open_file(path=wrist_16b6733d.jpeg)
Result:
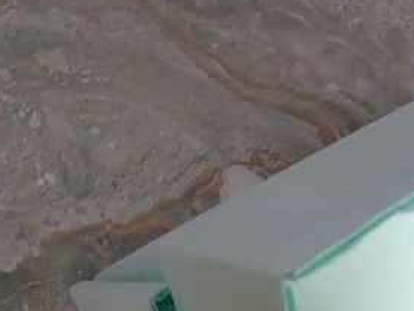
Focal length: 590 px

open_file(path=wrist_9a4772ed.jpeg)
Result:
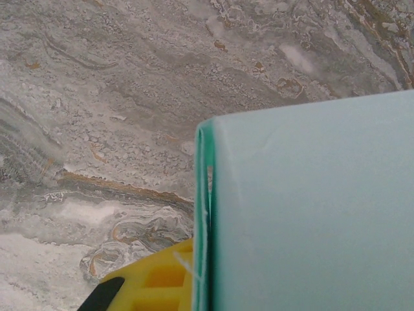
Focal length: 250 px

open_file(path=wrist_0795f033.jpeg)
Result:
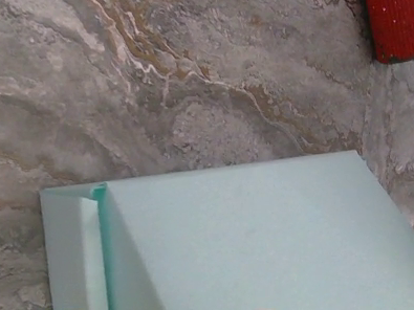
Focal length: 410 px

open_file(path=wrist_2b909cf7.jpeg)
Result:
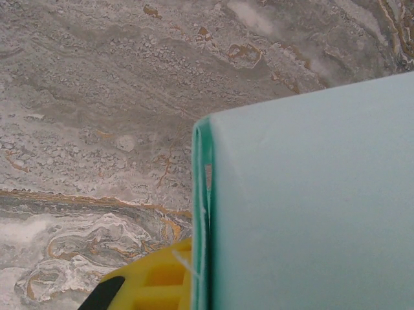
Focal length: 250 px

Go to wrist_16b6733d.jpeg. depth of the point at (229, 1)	22 centimetres
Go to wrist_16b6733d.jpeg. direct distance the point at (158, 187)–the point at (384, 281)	11 centimetres
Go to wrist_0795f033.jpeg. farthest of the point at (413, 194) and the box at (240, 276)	the point at (413, 194)
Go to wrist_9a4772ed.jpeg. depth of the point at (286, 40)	20 centimetres
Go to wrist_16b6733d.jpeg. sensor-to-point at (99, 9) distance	21 centimetres
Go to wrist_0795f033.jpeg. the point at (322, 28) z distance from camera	27 centimetres
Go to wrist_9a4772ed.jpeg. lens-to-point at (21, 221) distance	16 centimetres
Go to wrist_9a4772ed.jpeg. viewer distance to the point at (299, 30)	21 centimetres
